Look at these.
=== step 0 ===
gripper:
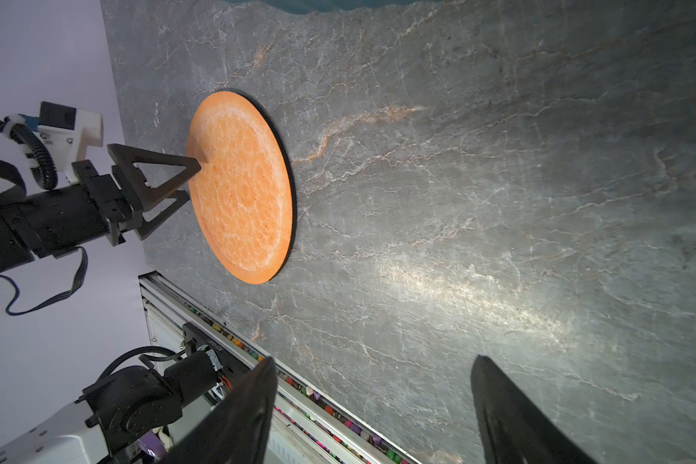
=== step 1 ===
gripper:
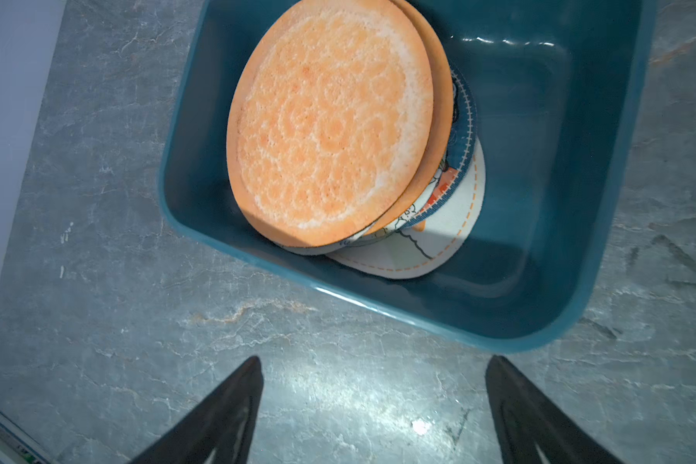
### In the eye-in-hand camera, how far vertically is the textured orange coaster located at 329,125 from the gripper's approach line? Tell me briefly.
That's 62 mm up, gripper frame.

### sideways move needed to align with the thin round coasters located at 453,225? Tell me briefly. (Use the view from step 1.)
My estimate is 71 mm right.

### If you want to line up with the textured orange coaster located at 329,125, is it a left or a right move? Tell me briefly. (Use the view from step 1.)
Left for the textured orange coaster located at 329,125.

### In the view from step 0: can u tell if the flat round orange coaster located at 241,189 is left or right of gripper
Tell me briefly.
That's left.

